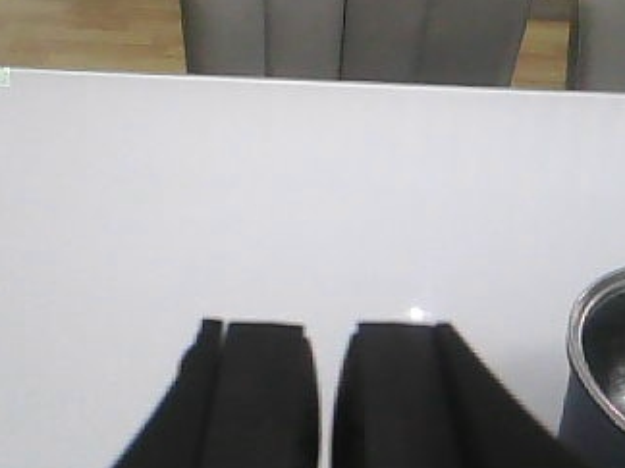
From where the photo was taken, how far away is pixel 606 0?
121.8 centimetres

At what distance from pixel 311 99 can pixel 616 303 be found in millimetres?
467

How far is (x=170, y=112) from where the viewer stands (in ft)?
2.777

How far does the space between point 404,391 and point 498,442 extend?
0.048 ft

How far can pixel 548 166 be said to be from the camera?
0.785 m

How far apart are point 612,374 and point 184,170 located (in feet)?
1.380

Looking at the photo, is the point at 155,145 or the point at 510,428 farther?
the point at 155,145

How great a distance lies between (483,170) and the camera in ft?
2.539

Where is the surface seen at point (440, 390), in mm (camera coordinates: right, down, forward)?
(13, 16, 99)

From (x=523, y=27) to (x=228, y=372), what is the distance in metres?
1.228

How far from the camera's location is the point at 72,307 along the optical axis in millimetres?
598

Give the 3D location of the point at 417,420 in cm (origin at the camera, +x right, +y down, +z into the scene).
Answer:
(1.0, 1.8, 9.4)

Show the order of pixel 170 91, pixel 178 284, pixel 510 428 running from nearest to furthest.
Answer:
1. pixel 510 428
2. pixel 178 284
3. pixel 170 91

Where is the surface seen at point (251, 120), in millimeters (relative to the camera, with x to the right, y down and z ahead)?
(-54, -101, 838)

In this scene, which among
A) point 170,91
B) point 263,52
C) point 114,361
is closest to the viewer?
point 114,361

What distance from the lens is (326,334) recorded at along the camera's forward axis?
0.583 metres

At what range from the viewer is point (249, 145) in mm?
798

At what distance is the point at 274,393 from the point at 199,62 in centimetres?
120.7

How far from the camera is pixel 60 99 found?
0.859 meters

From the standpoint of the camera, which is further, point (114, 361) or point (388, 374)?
point (114, 361)

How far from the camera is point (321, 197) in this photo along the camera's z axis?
0.727m

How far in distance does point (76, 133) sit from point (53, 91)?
9.3 cm

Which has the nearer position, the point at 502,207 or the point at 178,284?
the point at 178,284
